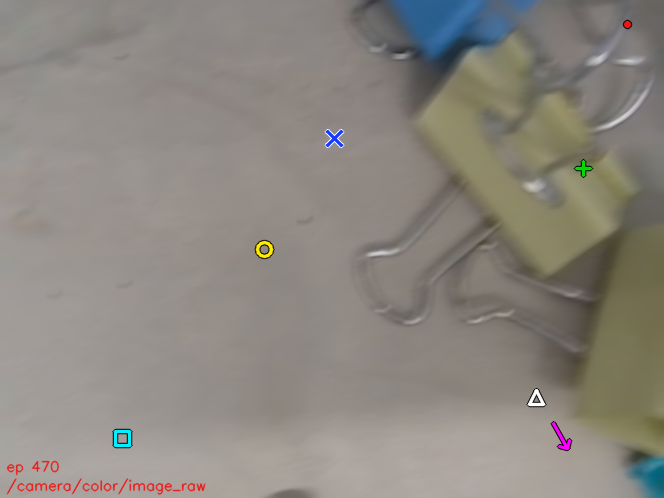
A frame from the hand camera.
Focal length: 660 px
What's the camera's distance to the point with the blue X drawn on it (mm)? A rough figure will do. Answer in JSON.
{"estimate_mm": 184}
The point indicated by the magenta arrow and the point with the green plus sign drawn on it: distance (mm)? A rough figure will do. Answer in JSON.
{"estimate_mm": 68}
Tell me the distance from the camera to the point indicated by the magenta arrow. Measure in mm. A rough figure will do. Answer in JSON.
{"estimate_mm": 171}
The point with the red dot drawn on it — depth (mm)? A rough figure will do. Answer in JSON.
{"estimate_mm": 195}
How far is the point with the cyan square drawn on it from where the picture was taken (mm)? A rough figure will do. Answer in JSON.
{"estimate_mm": 162}
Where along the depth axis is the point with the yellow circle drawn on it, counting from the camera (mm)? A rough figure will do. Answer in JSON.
{"estimate_mm": 175}
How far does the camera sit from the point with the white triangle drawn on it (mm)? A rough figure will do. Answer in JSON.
{"estimate_mm": 174}
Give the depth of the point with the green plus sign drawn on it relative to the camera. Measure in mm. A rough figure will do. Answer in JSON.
{"estimate_mm": 169}
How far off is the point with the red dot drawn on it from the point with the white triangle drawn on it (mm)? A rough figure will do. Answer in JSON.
{"estimate_mm": 101}
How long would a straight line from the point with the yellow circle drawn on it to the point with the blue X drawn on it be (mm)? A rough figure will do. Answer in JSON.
{"estimate_mm": 34}
